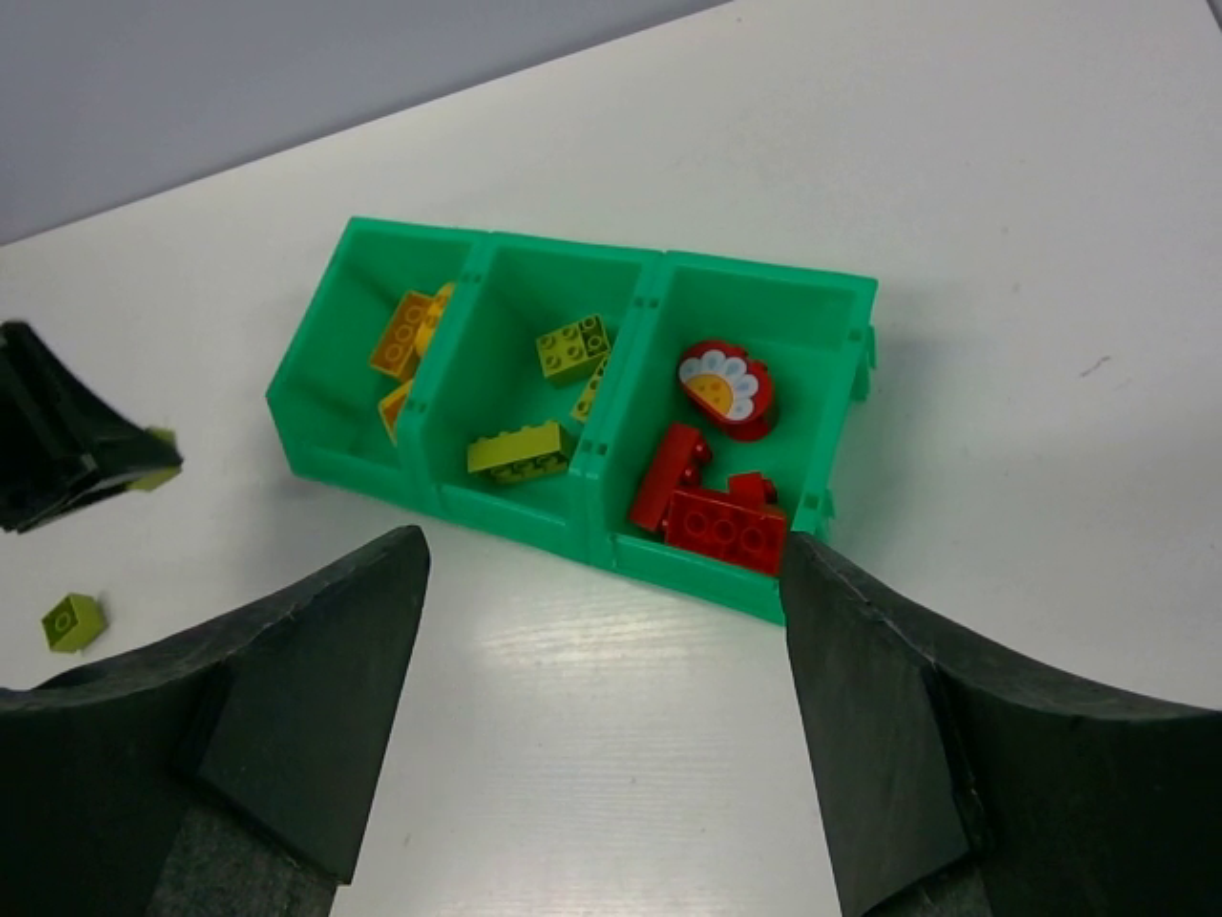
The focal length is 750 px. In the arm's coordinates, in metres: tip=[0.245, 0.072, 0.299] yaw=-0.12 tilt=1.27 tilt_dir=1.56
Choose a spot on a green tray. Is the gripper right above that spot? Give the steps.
Green tray: at (799, 319)
Going straight down, the gripper lands at: (806, 676)
Offset right in the image ≈ 0.019 m
Offset up in the image ≈ 0.187 m
Image right, in the arm's axes = (cos(yaw), sin(yaw)) = (cos(-0.12), sin(-0.12)) = (0.993, -0.120)
Image up, in the arm's axes = (-sin(yaw), cos(yaw)) = (0.120, 0.993)
Move = offset right · image right + offset up · image up = 0.019 · (0.993, -0.120) + 0.187 · (0.120, 0.993) = (0.041, 0.183) m
New position = tip + move = (0.245, 0.072) + (0.041, 0.183) = (0.286, 0.255) m
Length of the move = √(0.041² + 0.183²) = 0.188 m
Lined up (within 0.02 m)? 0.188 ≥ 0.02, so no
